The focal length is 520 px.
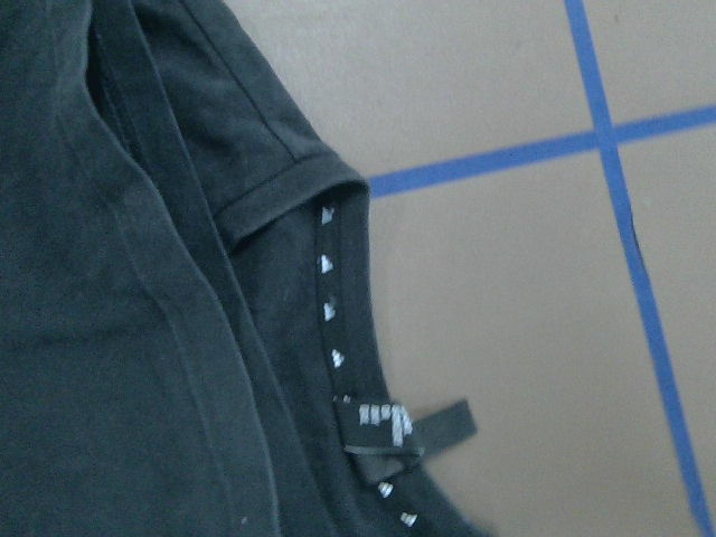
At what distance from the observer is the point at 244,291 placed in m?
0.21

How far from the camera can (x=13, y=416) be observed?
0.19 meters

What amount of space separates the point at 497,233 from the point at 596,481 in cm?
12.5

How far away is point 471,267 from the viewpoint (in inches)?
9.16

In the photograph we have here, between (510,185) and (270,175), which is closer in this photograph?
(270,175)

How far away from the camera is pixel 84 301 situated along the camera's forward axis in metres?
0.19

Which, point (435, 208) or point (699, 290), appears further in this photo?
point (699, 290)

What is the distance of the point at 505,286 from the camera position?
23.6cm

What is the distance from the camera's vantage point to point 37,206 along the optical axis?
19.4 cm

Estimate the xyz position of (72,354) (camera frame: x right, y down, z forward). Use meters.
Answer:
(-0.108, 0.033, 0.194)

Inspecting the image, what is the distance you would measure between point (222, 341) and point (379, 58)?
0.14 m

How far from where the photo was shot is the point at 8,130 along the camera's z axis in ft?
0.63

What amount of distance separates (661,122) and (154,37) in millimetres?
236

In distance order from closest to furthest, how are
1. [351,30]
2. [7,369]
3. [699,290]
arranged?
1. [7,369]
2. [351,30]
3. [699,290]

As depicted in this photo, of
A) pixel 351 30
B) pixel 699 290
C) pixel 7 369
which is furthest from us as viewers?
pixel 699 290

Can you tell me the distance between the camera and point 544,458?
236 mm

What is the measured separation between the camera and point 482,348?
0.23 m

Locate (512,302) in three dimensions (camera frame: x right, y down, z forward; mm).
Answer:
(70, 16, 236)

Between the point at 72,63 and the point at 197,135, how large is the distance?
0.05 meters

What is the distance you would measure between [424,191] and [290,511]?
0.15 meters

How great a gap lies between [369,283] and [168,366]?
0.287 feet

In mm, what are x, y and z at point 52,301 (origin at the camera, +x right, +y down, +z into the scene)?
(-114, 13, 191)

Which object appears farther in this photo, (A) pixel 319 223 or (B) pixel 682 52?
(B) pixel 682 52
